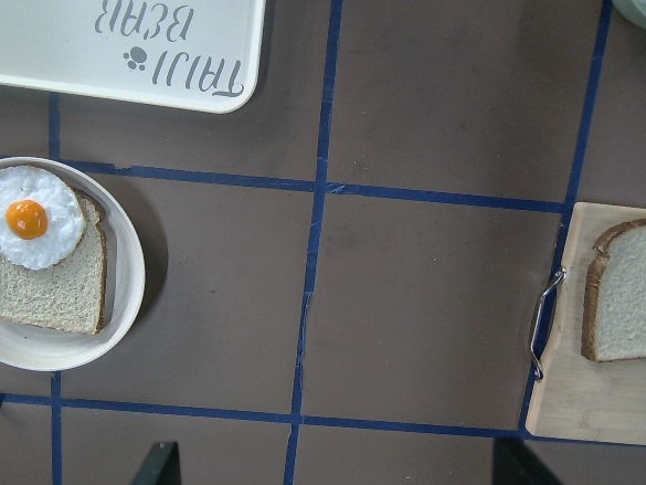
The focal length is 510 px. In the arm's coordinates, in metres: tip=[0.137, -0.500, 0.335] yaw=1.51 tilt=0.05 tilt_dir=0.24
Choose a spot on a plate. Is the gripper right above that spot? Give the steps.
Plate: pixel (17, 345)
Spot straight below the gripper: (302, 269)
Error right in the image: about -0.280 m
Error up in the image: about -0.067 m
Image right, in the arm's axes = (cos(yaw), sin(yaw)) = (cos(1.51), sin(1.51)) = (0.061, 0.998)
Image up, in the arm's axes = (-sin(yaw), cos(yaw)) = (-0.998, 0.061)
Move = error right * image right + error up * image up = -0.280 * (0.061, 0.998) + (-0.067) * (-0.998, 0.061) = (0.050, -0.284) m
Target = tip + move = (0.137, -0.500) + (0.050, -0.284) = (0.187, -0.784) m
Length of the move = sqrt(0.050^2 + (-0.284)^2) = 0.288 m
Lined up (within 0.02 m)? 0.288 >= 0.02, so no
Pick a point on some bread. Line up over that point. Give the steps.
Bread: pixel (615, 292)
Spot straight below the gripper: (302, 269)
Error right in the image: about 0.290 m
Error up in the image: about -0.026 m
Image right, in the arm's axes = (cos(yaw), sin(yaw)) = (cos(1.51), sin(1.51)) = (0.061, 0.998)
Image up, in the arm's axes = (-sin(yaw), cos(yaw)) = (-0.998, 0.061)
Move = error right * image right + error up * image up = 0.290 * (0.061, 0.998) + (-0.026) * (-0.998, 0.061) = (0.044, 0.288) m
Target = tip + move = (0.137, -0.500) + (0.044, 0.288) = (0.181, -0.212) m
Length of the move = sqrt(0.044^2 + 0.288^2) = 0.291 m
Lined up already (within 0.02 m)? 0.291 >= 0.02, so no
